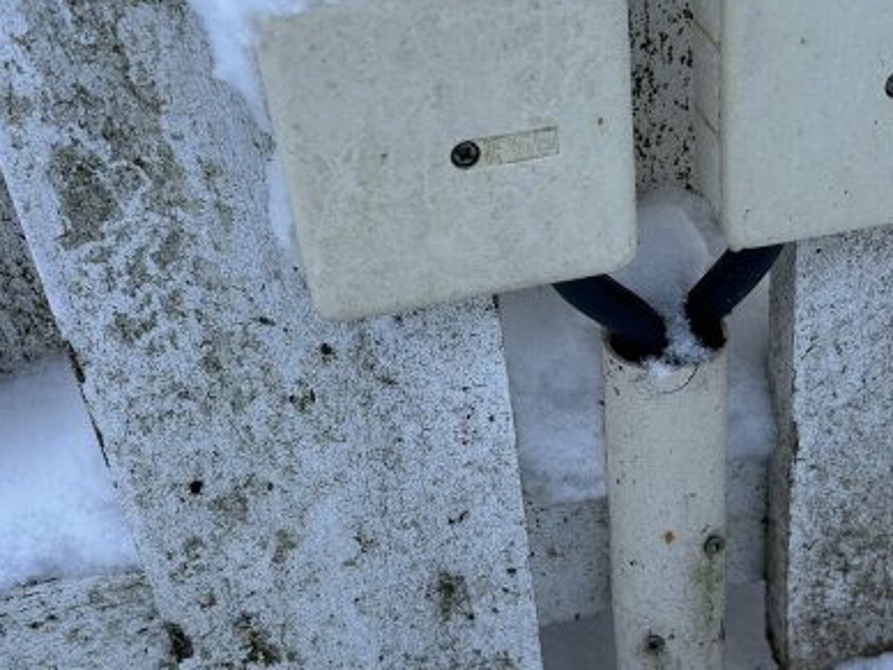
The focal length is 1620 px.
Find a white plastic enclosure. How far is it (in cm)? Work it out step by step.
Position in the image: (456, 136)
Edge pixels: (291, 187), (627, 86)
Span in pixels = √((627 - 291)² + (187 - 86)²) = 351 px
True span ≈ 9.2 cm
Distance from the camera = focal length × true span / span in pixels = 1620 × 9.2 / 351 = 42.5 cm
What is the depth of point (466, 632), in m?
0.57
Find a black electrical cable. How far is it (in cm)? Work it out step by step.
Position in the image: (617, 316)
Edge pixels: (555, 282), (663, 351)
Span in pixels = √((663 - 555)² + (351 - 282)²) = 128 px
True span ≈ 3.9 cm
Distance from the camera = focal length × true span / span in pixels = 1620 × 3.9 / 128 = 49.4 cm
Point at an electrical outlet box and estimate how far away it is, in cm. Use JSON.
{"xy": [873, 51], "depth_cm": 45.6}
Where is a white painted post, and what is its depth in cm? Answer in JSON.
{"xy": [668, 562], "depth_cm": 55.6}
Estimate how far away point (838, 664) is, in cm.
62.6
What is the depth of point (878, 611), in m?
0.62
